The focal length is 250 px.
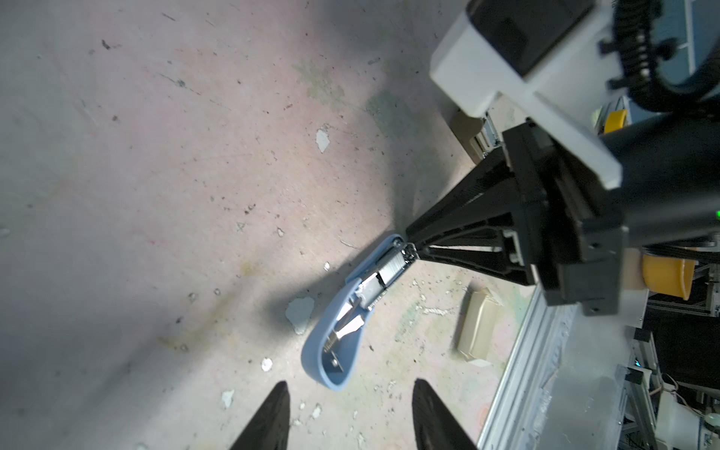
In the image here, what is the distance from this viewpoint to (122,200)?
108mm

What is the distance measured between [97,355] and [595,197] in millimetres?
216

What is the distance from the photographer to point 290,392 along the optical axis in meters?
0.151

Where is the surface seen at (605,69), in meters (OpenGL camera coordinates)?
(0.098, 0.063, -0.097)

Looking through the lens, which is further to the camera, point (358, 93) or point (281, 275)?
point (358, 93)

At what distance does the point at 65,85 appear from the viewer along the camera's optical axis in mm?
98

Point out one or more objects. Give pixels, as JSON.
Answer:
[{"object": "stapler", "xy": [331, 362]}]

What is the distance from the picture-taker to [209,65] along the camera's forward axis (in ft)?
0.406

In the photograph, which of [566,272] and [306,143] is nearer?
[566,272]

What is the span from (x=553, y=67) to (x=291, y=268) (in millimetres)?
141

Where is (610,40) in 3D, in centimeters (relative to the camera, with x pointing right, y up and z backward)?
(9.4, 6.9, -9.2)

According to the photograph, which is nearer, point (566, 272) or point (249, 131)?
point (566, 272)

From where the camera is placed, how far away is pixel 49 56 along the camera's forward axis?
0.096 metres

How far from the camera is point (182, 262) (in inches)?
4.74

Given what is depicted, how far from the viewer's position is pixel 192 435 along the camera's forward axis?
4.91 inches

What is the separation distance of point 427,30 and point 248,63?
0.154 meters

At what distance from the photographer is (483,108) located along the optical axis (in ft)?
0.345

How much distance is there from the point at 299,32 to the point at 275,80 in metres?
0.033
